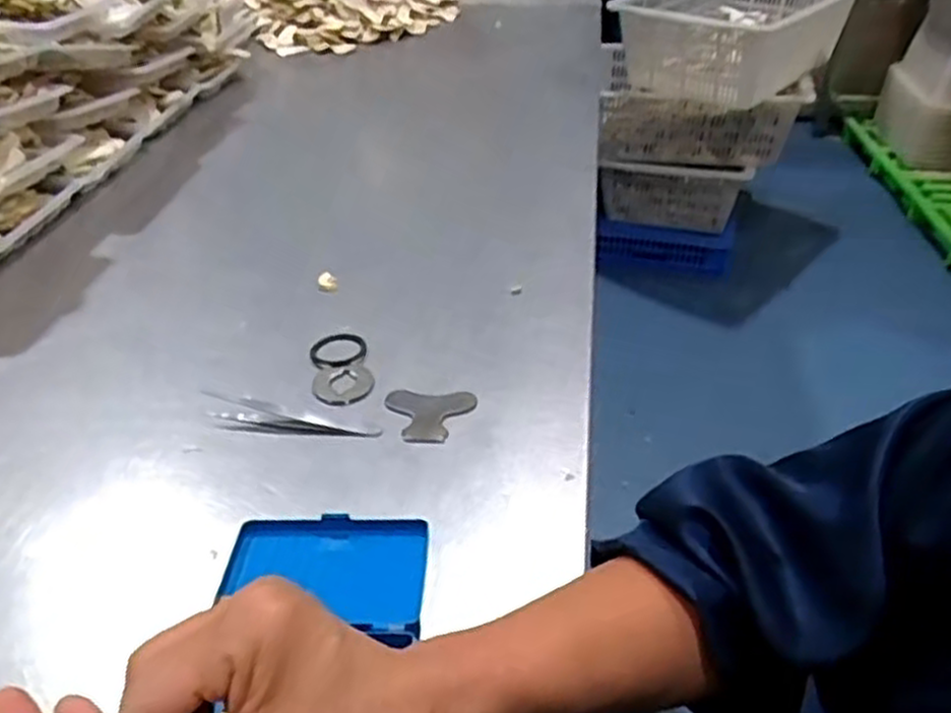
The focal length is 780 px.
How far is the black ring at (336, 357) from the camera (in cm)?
58.3
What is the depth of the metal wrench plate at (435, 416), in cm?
52.2
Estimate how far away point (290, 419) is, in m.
0.52
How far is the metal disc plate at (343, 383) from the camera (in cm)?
55.2
